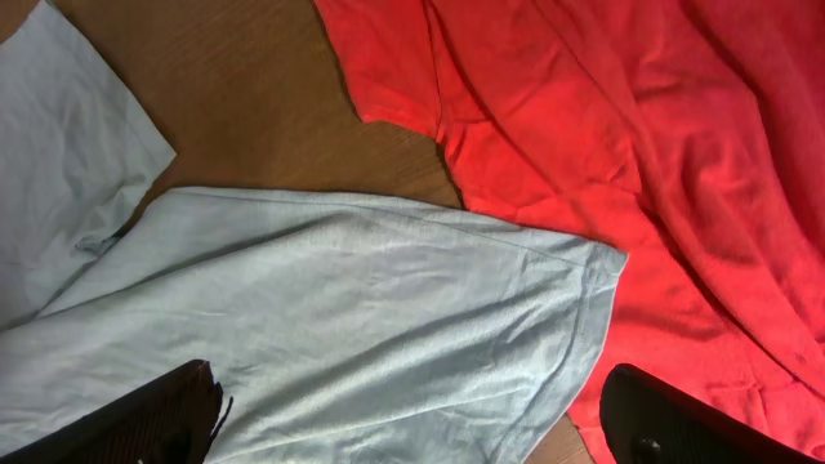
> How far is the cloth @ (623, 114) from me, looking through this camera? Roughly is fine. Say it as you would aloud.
Twenty-eight centimetres
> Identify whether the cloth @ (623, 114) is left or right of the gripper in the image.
Right
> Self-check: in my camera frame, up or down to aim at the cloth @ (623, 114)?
Up
